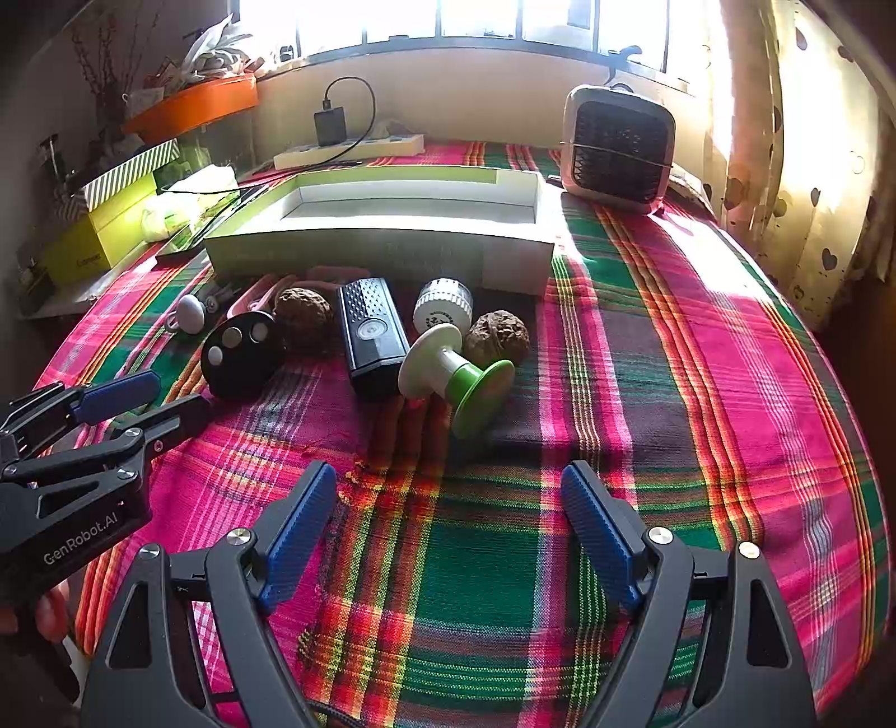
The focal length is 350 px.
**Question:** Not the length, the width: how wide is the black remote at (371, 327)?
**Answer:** 26 mm wide.

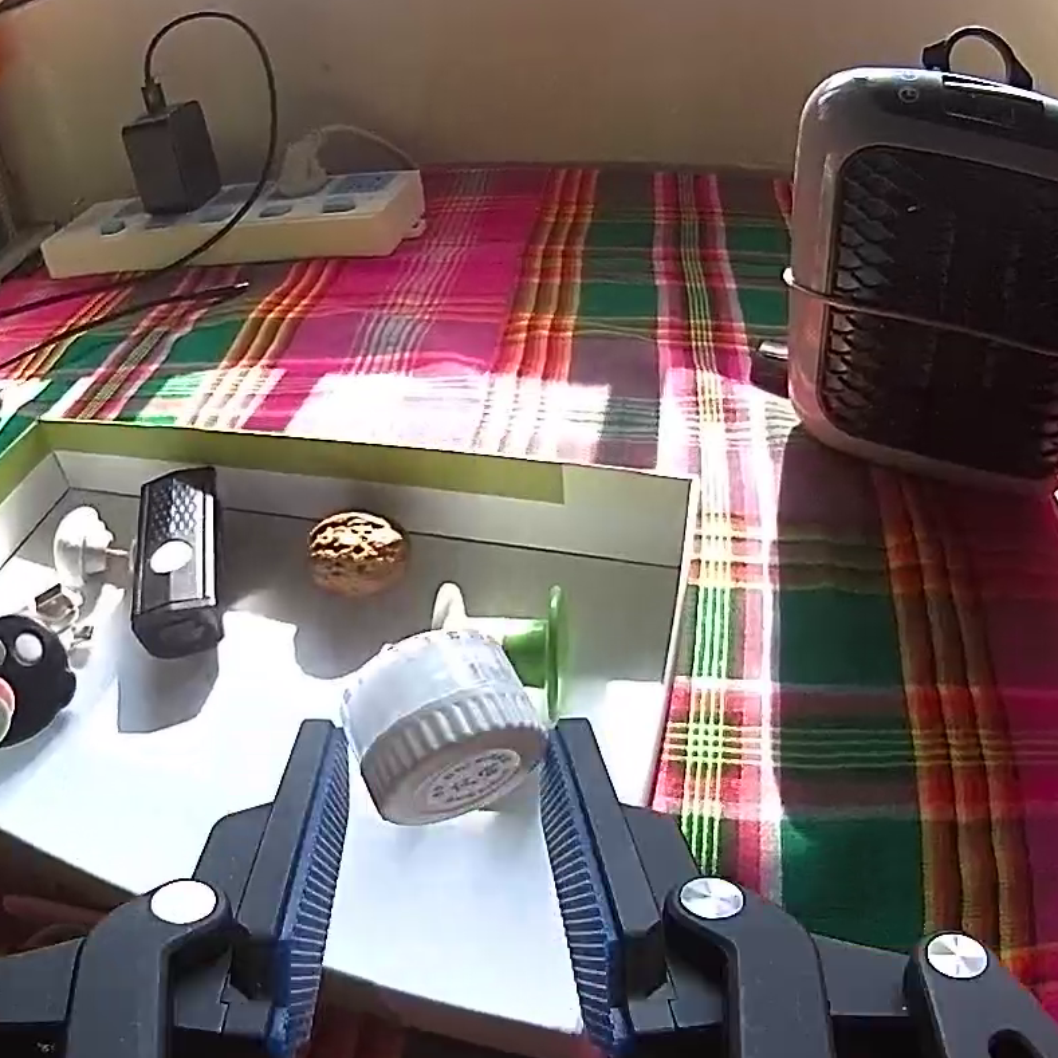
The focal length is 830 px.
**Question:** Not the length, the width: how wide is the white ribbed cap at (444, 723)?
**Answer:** 26 mm wide.

